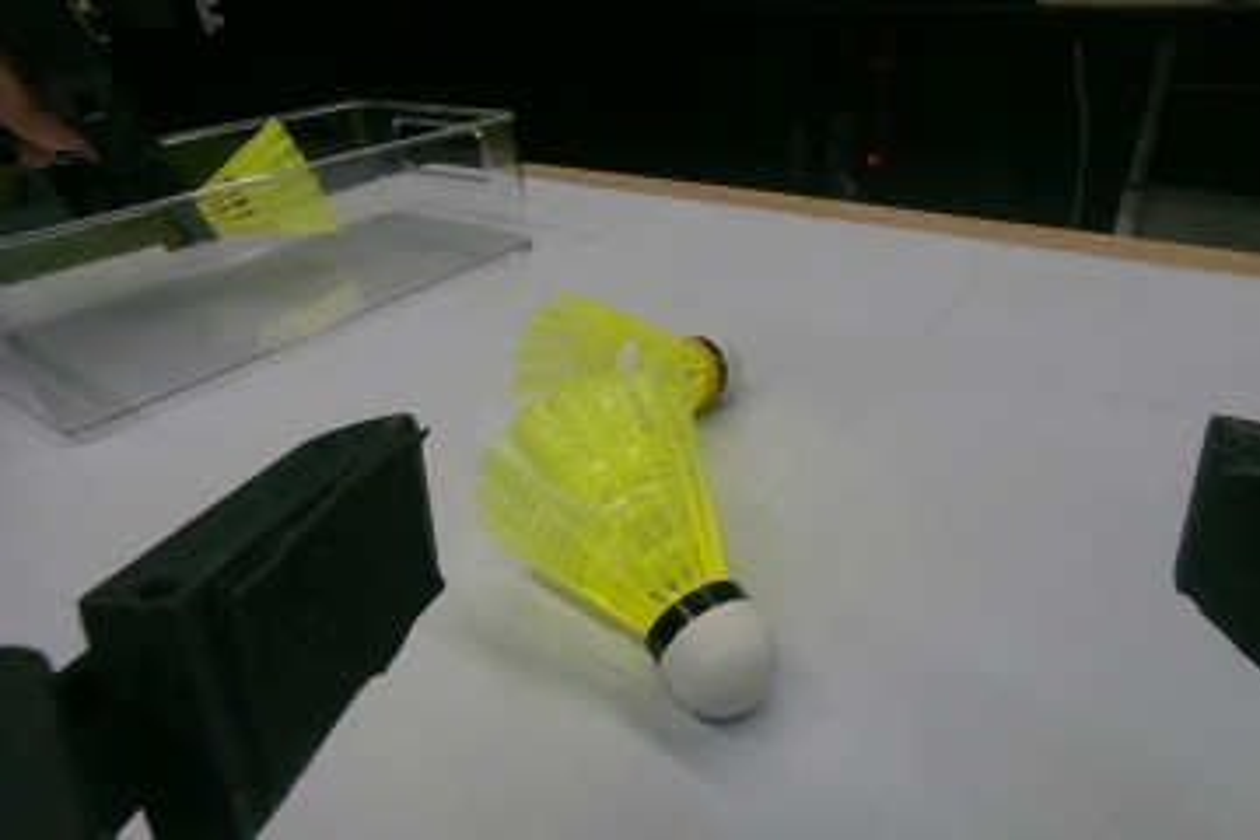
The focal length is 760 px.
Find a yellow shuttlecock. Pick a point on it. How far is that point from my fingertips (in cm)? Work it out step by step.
Where the fingertips would meet: at (801, 464), depth ≈ 11.2 cm
Yellow shuttlecock: at (596, 495), depth ≈ 18.0 cm
Forward = object depth - fingertip depth = 18.0 - 11.2 = 6.8 cm
Right of the fingertips ≈ -4.3 cm
Down from the fingertips ≈ 1.1 cm
Straight-line distance = sqrt(forward^2 + right^2 + down^2) = sqrt(6.8^2 + (-4.3)^2 + 1.1^2) = 8.1 cm
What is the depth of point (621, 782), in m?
0.16
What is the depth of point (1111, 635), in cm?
19.2
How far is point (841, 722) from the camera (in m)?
0.17
